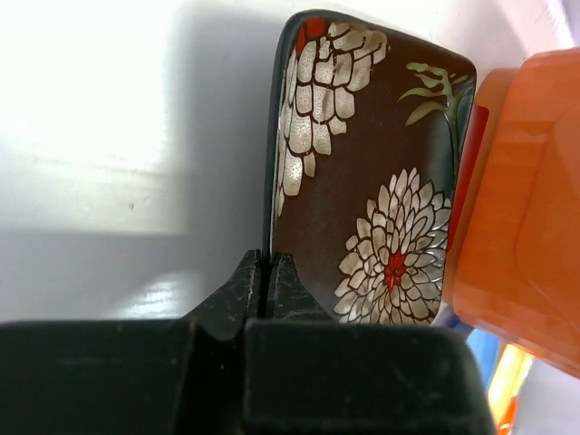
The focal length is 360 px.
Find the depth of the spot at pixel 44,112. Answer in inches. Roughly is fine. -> I'd estimate 4 inches.
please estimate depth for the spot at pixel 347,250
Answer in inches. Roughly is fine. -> Approximately 8 inches.
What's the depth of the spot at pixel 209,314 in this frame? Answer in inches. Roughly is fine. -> Depth: 3 inches.
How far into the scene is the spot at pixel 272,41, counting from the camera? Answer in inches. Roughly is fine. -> Somewhere near 6 inches.
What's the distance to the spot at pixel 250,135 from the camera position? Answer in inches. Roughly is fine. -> Roughly 6 inches from the viewpoint.
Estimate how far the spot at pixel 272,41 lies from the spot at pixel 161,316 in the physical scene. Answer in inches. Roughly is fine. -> Roughly 5 inches.
